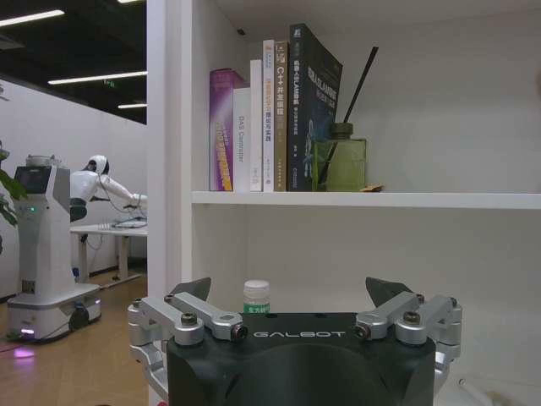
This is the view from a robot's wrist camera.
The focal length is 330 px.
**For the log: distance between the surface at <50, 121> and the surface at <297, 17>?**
4059 millimeters

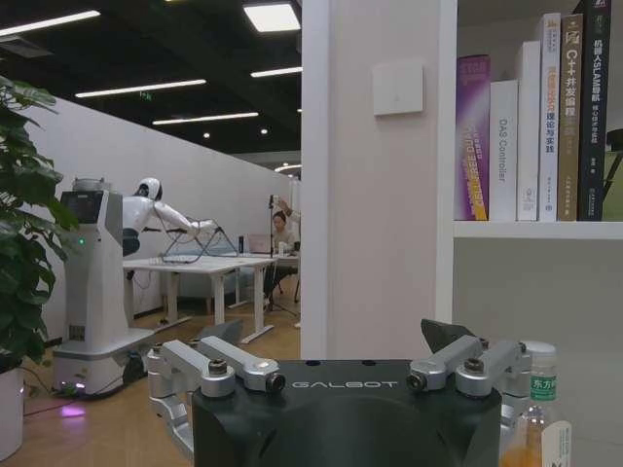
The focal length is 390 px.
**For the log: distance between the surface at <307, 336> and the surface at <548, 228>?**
463 millimeters

